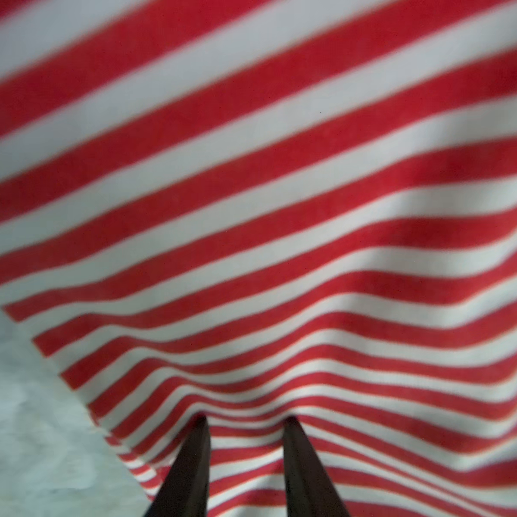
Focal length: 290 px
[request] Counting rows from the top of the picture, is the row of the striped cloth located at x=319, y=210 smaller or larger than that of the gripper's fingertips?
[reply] Smaller.
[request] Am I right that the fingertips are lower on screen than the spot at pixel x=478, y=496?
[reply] No.
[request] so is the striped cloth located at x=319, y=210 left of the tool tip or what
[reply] No.
